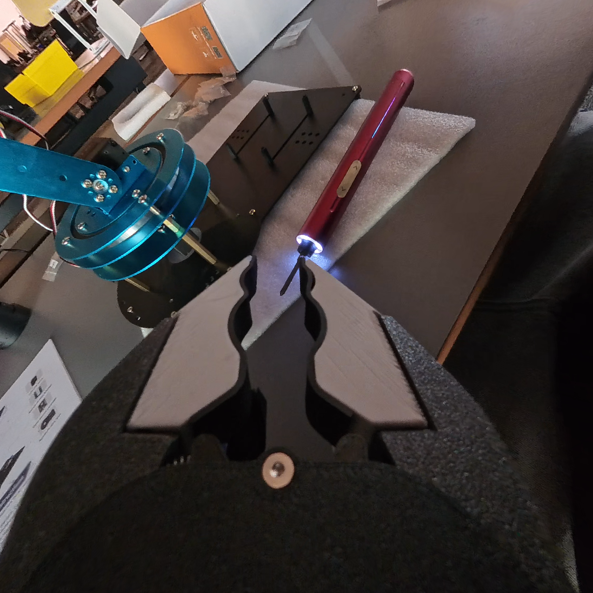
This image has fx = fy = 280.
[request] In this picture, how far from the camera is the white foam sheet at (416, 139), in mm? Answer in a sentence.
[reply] The camera sees the white foam sheet at (416, 139) at a depth of 207 millimetres.
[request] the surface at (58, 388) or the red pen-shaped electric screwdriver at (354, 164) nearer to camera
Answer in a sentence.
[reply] Out of the surface at (58, 388) and the red pen-shaped electric screwdriver at (354, 164), closest to the camera is the red pen-shaped electric screwdriver at (354, 164).
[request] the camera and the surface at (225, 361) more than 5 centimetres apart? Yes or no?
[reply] yes
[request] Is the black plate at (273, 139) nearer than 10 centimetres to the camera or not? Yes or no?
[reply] no
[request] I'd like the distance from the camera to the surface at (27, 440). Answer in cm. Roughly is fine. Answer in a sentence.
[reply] From the lens, the surface at (27, 440) is about 24 centimetres away.
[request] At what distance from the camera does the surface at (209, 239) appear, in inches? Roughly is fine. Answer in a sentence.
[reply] The distance from the camera to the surface at (209, 239) is 9 inches.
